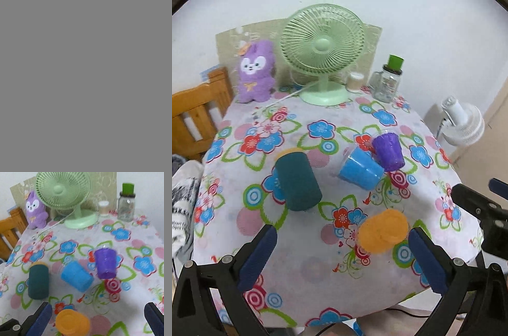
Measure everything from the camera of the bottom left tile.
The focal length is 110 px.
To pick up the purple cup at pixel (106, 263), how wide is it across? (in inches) 2.5 in
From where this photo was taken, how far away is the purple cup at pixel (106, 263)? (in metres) 0.306 m
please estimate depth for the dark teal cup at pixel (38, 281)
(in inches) 11.5 in
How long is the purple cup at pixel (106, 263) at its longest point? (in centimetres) 9.0 cm
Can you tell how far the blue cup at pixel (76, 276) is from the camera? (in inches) 11.4 in
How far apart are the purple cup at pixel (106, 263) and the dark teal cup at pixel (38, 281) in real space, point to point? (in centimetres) 19.8 cm
